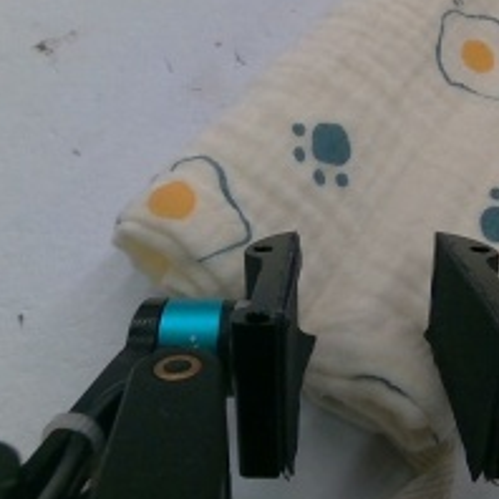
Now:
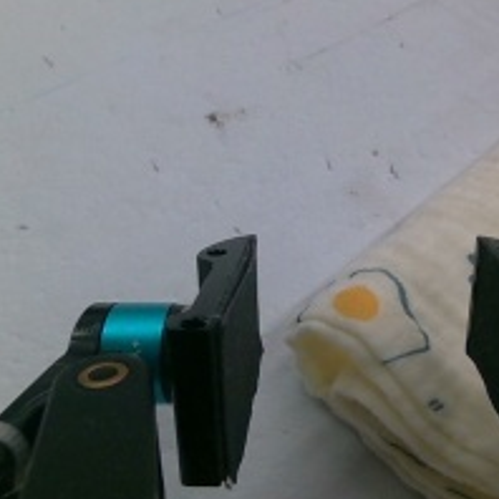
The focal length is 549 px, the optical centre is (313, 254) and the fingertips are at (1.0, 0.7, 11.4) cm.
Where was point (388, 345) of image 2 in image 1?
[205, 242]
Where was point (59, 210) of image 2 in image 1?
out of view
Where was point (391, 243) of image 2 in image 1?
[215, 124]
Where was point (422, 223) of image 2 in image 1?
[247, 97]
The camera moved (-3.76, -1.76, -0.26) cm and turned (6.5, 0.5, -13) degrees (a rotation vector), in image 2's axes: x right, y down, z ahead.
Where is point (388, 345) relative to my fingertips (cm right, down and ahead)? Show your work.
Same point in image 1: (205, 242)
Lens distortion: small
Corrected for the turn = (205, 242) rotated by (-6.5, -0.5, 13) degrees = (198, 279)
Parallax in x = 198 − 388 = -190 px
Pixels from centre = 198 − 313 = -115 px
Depth = (focal length × move right − pixels from centre × move ahead) ÷ parallax = (549 × (-3.76) − (-115) × (-0.26)) ÷ (-190) = (-2064.24 − 29.9) ÷ (-190) = -2094.14 ÷ (-190) = 11.0 cm
Right of the camera = (x − centre x) × depth ÷ focal length = (388 − 313) × 11.0 ÷ 549 = 1.5 cm
Down from the camera = (y − centre y) × depth ÷ focal length = (345 − 254) × 11.0 ÷ 549 = 1.8 cm
From the fingertips = (right, down, depth) − fingertips = (1.5, 1.8, 11.0) − (1.0, 0.7, 11.4) = (0.5, 1.1, -0.4) cm
Would closing now pinch that exact spot? yes
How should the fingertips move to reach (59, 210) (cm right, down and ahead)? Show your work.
Same point in image 1: out of view, so can't triangulate
Depth by eye ≈ 14.5 cm
Right of the camera = (x − centre x) × depth ÷ focal length = (59 − 313) × 14.5 ÷ 549 = -6.7 cm
Down from the camera = (y − centre y) × depth ÷ focal length = (210 − 254) × 14.5 ÷ 549 = -1.2 cm
From the fingertips = (right, down, depth) − fingertips = (-6.7, -1.2, 14.5) − (1.0, 0.7, 11.4) = (-7.7, -1.9, 3.1) cm
Would closing now pinch that exact spot? no
